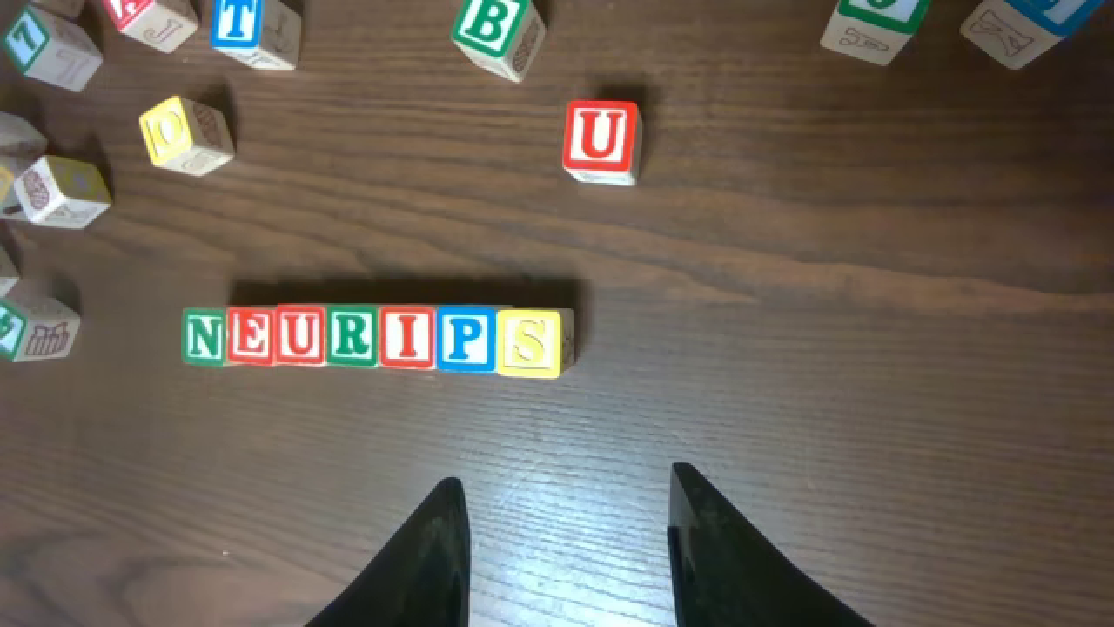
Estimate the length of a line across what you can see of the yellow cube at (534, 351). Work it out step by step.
True size ≈ 3.0 cm
Opposite edges: (534, 376), (536, 310)
Size in pixels = √((536 - 534)² + (376 - 310)²) = 66 px
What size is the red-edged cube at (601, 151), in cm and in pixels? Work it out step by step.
True size ≈ 3.4 cm
Opposite edges: (599, 181), (606, 101)
Size in pixels = √((606 - 599)² + (181 - 101)²) = 80 px
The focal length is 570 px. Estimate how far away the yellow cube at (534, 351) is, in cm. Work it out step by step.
Depth = focal length · true size / size in pixels = 570 · 3.0 / 66 = 25.9 cm
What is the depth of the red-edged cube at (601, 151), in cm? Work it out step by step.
Depth = focal length · true size / size in pixels = 570 · 3.4 / 80 = 24.2 cm
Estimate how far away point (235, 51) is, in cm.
29.5
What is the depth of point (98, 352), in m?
0.360
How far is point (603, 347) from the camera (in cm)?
27.6
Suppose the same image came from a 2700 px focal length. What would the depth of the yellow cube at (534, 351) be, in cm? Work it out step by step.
Depth = focal length · true size / size in pixels = 2700 · 3.0 / 66 = 122.7 cm
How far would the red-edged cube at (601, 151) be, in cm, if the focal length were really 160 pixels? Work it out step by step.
Depth = focal length · true size / size in pixels = 160 · 3.4 / 80 = 6.8 cm
